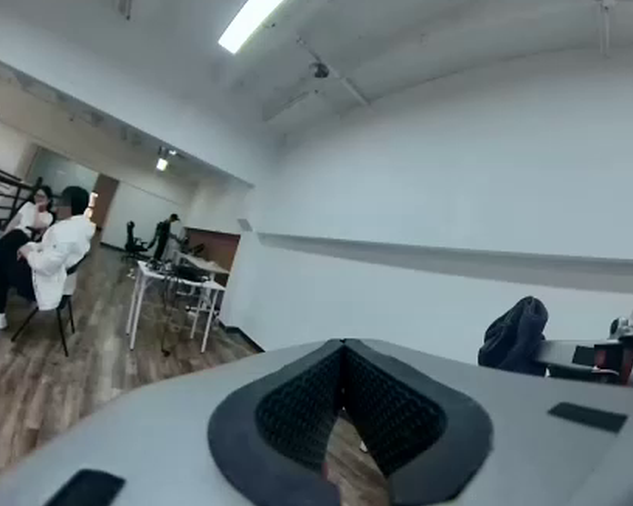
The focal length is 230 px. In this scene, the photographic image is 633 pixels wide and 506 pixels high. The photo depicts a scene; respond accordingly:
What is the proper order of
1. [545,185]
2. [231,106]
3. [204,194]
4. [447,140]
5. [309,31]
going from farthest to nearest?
[204,194], [231,106], [309,31], [447,140], [545,185]

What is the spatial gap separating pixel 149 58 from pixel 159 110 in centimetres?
76.4

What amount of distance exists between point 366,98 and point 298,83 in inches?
38.31

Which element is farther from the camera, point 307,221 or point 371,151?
point 307,221

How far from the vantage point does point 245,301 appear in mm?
3345

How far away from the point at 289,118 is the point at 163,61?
6.305 feet

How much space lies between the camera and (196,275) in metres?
2.208

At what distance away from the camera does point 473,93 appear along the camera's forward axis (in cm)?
136.7

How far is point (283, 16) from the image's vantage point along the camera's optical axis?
1.516 metres

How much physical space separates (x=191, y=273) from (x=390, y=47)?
281.0 cm

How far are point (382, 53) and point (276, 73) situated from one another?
1476 mm

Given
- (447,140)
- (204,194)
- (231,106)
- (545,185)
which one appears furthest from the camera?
(204,194)

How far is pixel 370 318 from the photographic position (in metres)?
1.845

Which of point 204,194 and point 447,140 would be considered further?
point 204,194

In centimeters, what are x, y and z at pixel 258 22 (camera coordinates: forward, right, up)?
(131.7, -50.9, 178.3)

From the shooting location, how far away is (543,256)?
96.8cm

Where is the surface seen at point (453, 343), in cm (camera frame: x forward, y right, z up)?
(133.3, 86.7, -60.8)

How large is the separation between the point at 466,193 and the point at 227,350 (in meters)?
2.889

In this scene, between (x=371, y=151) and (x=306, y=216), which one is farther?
(x=306, y=216)

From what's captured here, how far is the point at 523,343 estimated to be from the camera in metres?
0.185

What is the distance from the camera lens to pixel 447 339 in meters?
1.369

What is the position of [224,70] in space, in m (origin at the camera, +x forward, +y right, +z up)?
(2.461, -1.278, 2.351)

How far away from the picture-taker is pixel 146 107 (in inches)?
88.36
